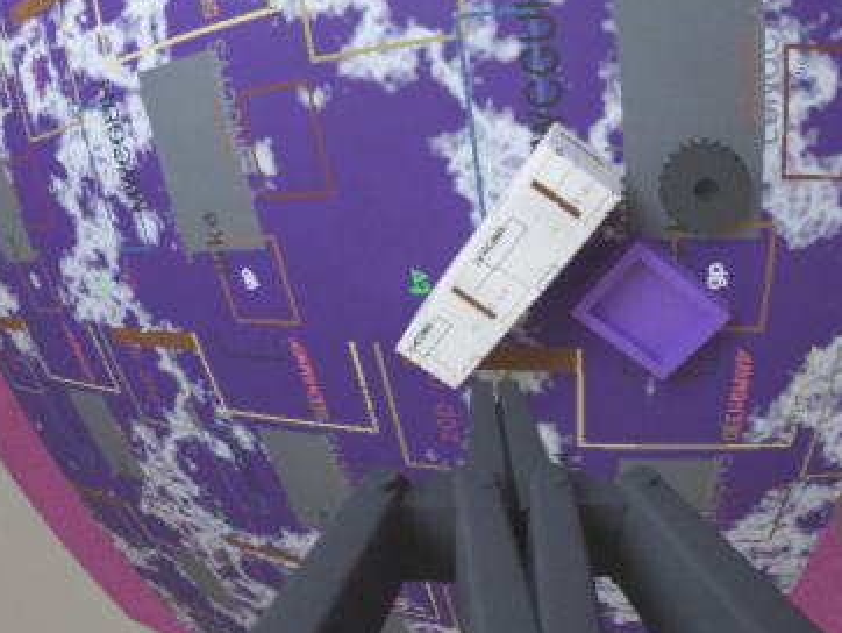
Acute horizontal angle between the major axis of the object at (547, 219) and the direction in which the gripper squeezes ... 59 degrees
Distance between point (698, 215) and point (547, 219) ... 92 millimeters
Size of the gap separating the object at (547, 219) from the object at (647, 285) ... 30 millimeters
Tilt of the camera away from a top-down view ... 37 degrees
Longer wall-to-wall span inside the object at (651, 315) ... 62 millimeters
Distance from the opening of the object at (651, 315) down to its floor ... 11 millimeters
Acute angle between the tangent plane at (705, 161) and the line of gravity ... 89 degrees
